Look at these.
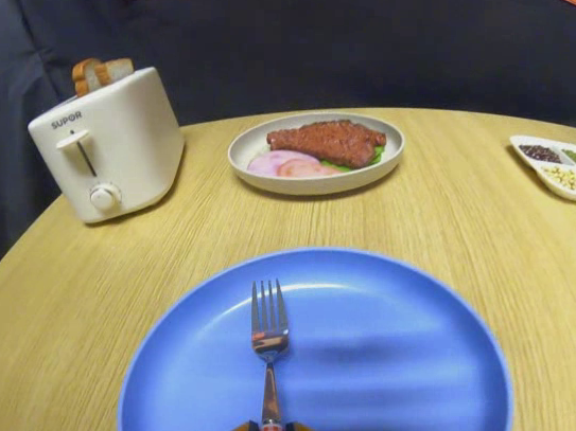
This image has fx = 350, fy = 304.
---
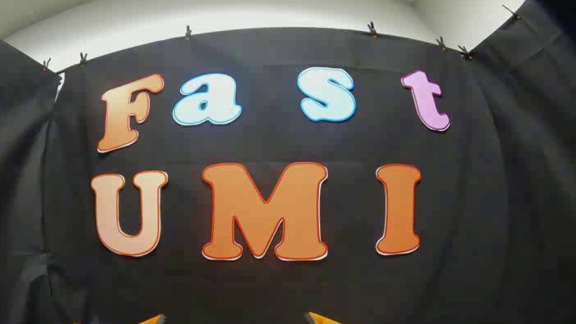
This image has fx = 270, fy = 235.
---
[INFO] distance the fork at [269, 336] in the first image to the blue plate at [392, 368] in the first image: 77 mm.
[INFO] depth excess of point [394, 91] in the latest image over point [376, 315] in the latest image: 183 mm.
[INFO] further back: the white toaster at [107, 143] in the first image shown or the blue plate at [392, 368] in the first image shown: The white toaster.
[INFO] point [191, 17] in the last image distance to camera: 947 mm.
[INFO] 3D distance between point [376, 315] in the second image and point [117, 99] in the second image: 1210 mm.
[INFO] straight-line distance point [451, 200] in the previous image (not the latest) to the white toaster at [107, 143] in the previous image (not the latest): 356 mm.
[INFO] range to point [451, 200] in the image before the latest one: 324 mm.
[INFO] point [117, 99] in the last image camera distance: 813 mm.
